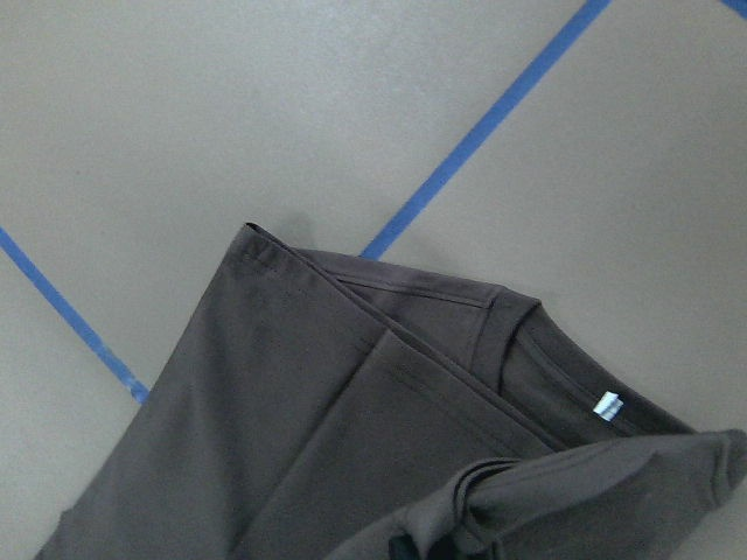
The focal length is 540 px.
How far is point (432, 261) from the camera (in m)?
0.30
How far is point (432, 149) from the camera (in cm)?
30.3
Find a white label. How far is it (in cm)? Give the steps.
Pixel: (607, 406)
Edges: (600, 417), (618, 394)
Apparent size = √((618 − 600)² + (417 − 394)²) = 29 px
Physical size ≈ 1.5 cm
Distance from the camera = focal length × physical size / apparent size = 540 × 1.5 / 29 = 27.9 cm
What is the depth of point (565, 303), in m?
0.29
